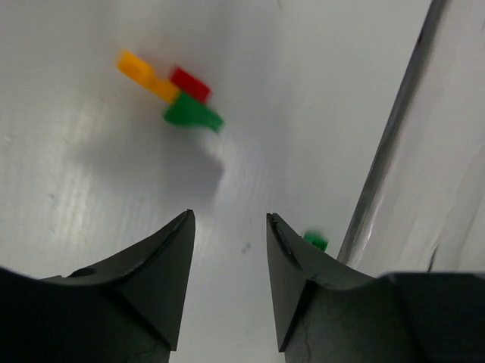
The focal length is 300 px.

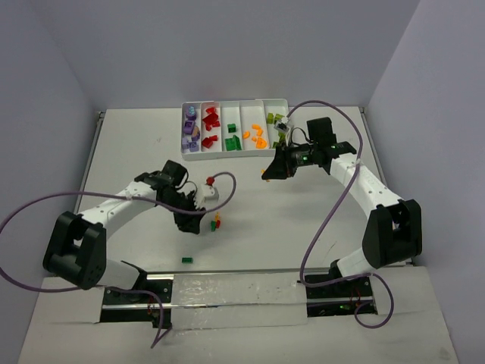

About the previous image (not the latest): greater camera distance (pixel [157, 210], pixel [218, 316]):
Pixel [218, 316]
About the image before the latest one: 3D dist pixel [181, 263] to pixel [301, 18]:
16.5 centimeters
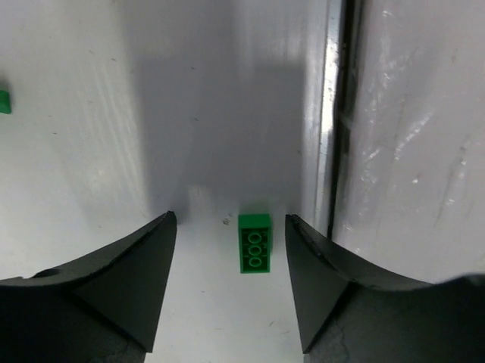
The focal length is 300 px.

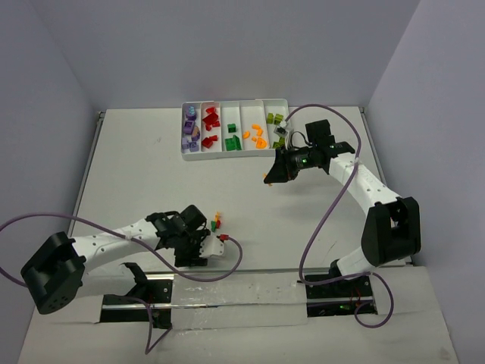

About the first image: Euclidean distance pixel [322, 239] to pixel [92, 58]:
20.3 centimeters
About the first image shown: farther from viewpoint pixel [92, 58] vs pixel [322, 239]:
Pixel [322, 239]
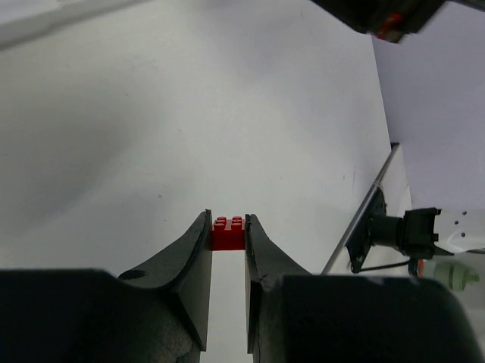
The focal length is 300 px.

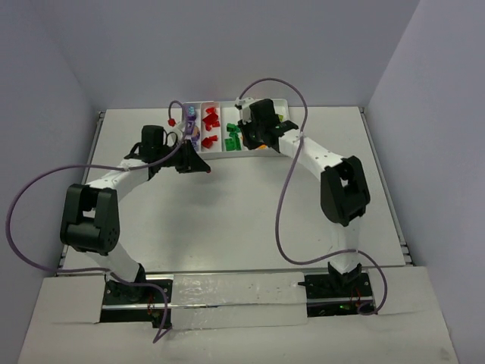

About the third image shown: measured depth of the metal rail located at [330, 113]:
12.6 centimeters
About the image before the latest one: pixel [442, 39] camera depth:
59.6 centimeters
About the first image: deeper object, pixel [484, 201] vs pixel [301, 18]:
Pixel [484, 201]
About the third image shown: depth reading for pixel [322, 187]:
14.4 centimeters
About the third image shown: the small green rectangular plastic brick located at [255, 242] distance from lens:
14.9 centimeters
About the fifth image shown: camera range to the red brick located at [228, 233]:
13.6 centimeters
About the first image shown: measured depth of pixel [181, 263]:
14.1 centimeters
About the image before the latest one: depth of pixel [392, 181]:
72.5 centimeters
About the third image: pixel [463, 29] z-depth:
10.5 centimeters
